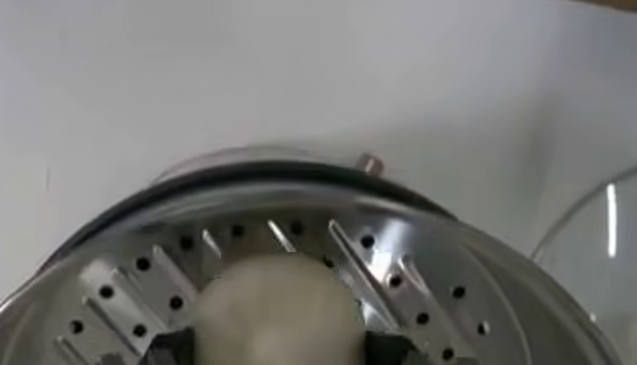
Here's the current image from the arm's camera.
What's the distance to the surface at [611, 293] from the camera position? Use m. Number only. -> 0.460
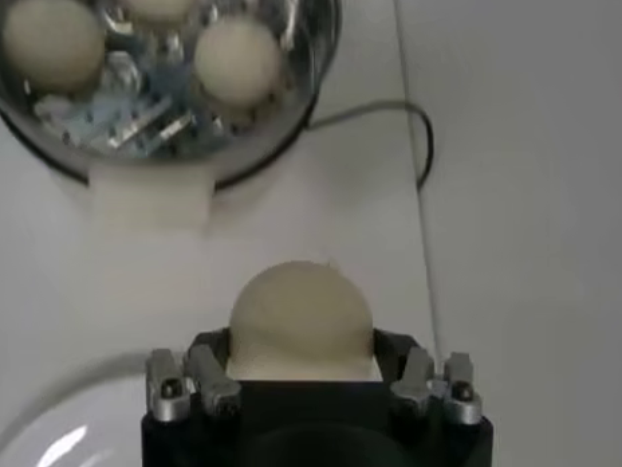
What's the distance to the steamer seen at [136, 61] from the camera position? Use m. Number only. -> 0.378
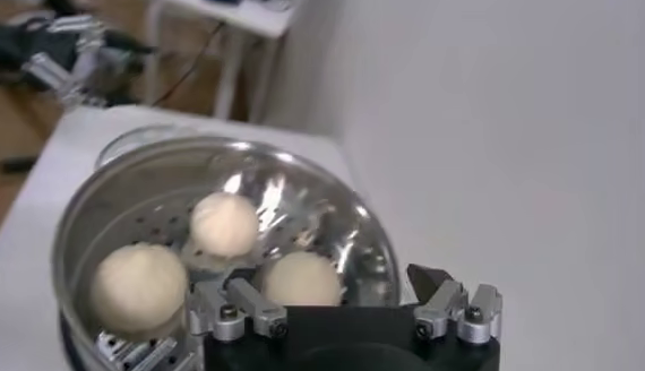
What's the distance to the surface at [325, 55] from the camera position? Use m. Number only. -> 1.124
